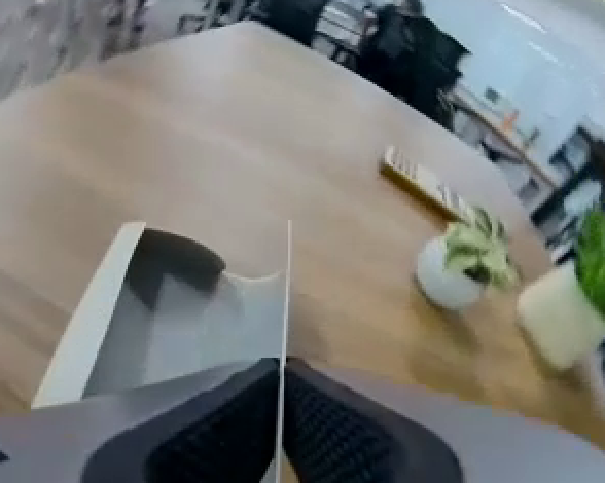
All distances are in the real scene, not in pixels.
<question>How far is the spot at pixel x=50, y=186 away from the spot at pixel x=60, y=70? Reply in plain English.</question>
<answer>About 206.8 centimeters, straight-line.</answer>
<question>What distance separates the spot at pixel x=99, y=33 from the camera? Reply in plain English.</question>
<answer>Somewhere near 192.2 centimeters.</answer>
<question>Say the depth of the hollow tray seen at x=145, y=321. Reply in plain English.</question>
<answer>Depth: 13.7 centimeters.</answer>
